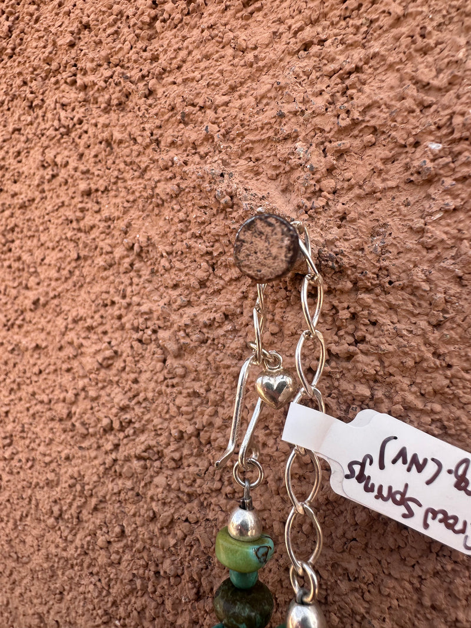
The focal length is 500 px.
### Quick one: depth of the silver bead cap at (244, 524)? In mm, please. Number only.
71

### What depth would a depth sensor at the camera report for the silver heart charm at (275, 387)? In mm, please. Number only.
69

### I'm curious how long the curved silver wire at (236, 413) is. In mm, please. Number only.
17

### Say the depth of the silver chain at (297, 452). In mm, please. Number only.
69

